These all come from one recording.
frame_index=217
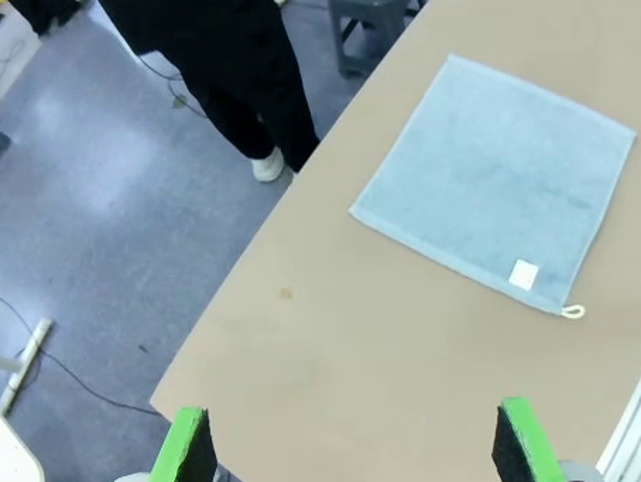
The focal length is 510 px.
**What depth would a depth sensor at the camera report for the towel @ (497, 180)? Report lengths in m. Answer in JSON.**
{"value_m": 0.73}

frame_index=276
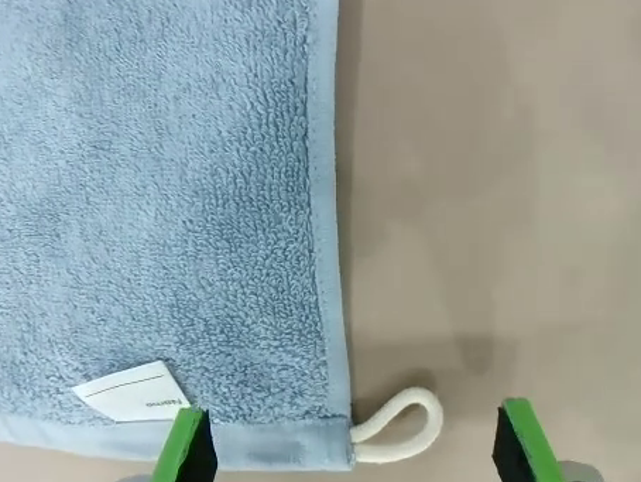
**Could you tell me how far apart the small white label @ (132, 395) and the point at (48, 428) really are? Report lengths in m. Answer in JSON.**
{"value_m": 0.05}

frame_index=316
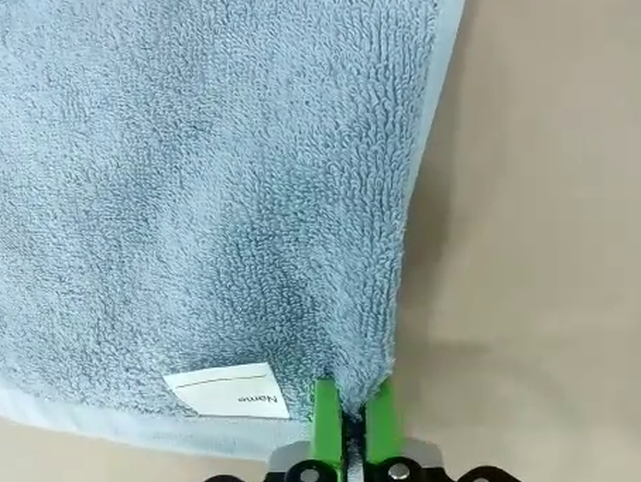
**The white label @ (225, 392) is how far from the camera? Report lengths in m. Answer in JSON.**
{"value_m": 0.16}

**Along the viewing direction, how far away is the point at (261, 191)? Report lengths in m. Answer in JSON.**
{"value_m": 0.14}

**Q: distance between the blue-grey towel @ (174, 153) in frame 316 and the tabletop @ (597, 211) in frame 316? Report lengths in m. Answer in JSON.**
{"value_m": 0.12}

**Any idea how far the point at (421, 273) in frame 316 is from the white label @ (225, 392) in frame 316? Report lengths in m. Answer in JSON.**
{"value_m": 0.07}

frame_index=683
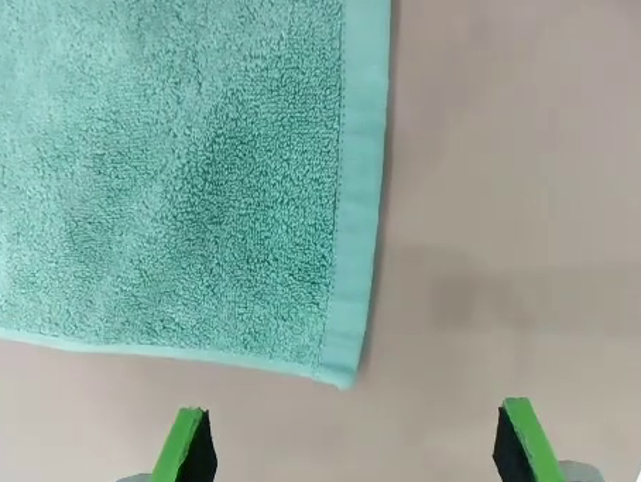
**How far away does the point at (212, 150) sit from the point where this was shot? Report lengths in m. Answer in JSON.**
{"value_m": 0.20}

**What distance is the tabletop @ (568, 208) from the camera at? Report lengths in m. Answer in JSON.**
{"value_m": 0.18}

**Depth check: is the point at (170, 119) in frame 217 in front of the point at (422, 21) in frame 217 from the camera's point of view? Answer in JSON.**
{"value": false}

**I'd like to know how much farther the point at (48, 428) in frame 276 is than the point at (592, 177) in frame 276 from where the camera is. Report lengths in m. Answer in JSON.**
{"value_m": 0.04}

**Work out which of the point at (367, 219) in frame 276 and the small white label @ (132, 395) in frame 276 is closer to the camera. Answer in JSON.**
{"value": "point at (367, 219) in frame 276"}

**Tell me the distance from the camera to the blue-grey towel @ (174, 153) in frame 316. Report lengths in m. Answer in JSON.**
{"value_m": 0.14}

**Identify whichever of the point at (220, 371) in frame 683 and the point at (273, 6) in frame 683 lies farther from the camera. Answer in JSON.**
{"value": "point at (220, 371) in frame 683"}

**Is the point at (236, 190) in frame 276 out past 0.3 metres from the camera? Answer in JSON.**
{"value": false}

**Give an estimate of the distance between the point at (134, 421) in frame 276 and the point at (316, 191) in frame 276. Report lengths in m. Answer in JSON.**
{"value_m": 0.11}

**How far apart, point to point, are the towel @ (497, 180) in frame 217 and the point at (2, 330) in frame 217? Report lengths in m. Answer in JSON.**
{"value_m": 2.29}

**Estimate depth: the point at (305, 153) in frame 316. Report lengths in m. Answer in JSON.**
{"value_m": 0.13}

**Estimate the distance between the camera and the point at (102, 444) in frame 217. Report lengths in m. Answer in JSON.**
{"value_m": 1.72}

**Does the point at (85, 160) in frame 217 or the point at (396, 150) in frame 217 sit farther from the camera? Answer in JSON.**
{"value": "point at (85, 160) in frame 217"}

